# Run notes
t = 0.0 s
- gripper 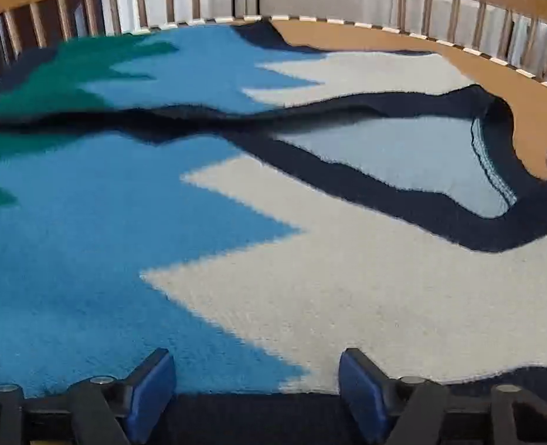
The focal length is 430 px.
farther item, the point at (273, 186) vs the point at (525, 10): The point at (525, 10)
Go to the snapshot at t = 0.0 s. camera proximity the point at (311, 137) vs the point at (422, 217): The point at (422, 217)
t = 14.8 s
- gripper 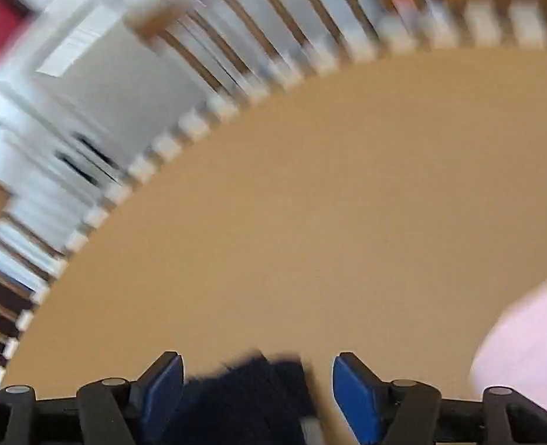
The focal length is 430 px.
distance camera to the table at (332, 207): 11.2 inches
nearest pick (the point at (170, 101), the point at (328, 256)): The point at (328, 256)
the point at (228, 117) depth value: 17.2 inches
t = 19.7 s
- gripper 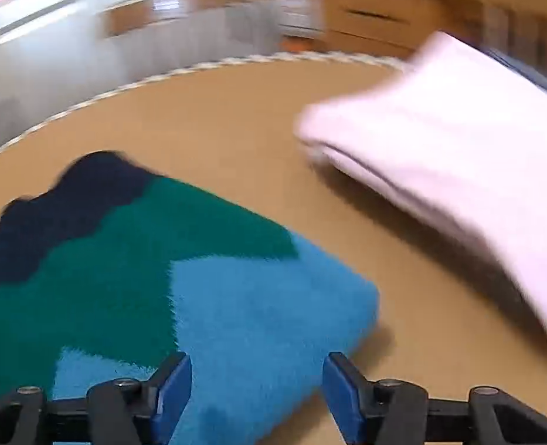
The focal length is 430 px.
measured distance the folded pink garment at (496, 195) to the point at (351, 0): 34.6 inches
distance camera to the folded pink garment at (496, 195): 8.7 inches
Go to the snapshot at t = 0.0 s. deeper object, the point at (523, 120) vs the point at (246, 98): The point at (523, 120)
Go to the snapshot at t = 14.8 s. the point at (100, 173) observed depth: 41.3 inches
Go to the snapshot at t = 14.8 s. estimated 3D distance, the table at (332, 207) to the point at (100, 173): 35.8 inches
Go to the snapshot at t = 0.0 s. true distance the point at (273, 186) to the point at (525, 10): 28.3 inches
